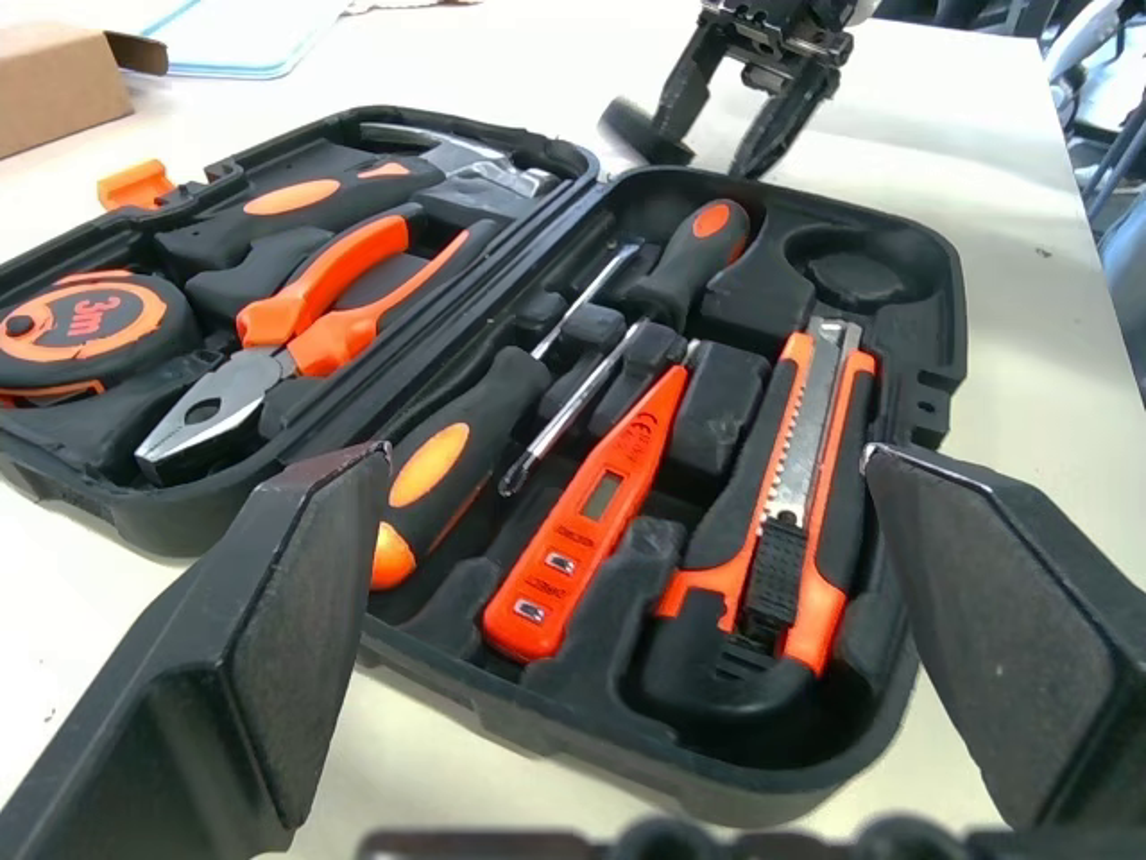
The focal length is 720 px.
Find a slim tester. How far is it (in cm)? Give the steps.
Pixel: (591, 527)
Edges: (565, 490), (624, 529)
Apparent size = √((624 - 565)² + (529 - 490)²) = 71 px
Actual size ≈ 1.8 cm
Depth = focal length · actual size / apparent size = 720 · 1.8 / 71 = 18.3 cm
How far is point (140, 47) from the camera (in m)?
0.441
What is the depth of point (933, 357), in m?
0.219
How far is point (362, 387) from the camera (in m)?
0.194
